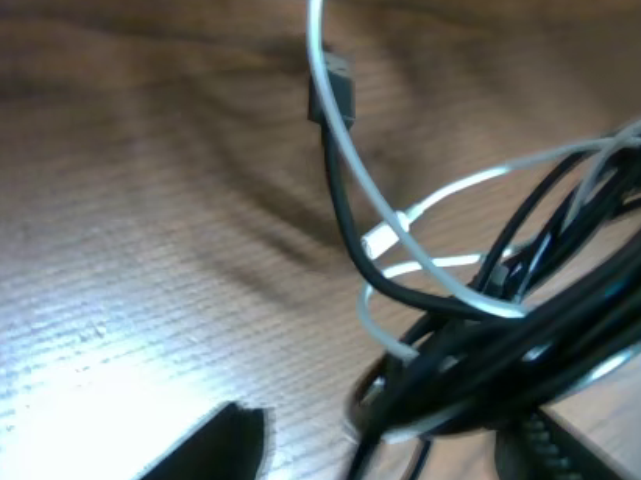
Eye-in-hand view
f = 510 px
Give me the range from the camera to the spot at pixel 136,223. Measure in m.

approx. 0.171 m

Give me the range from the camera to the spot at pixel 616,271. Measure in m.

approx. 0.087 m

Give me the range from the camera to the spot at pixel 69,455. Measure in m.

approx. 0.171 m

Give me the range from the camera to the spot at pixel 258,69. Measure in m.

approx. 0.181 m

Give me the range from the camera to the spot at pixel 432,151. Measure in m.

approx. 0.219 m

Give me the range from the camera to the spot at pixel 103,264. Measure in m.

approx. 0.168 m

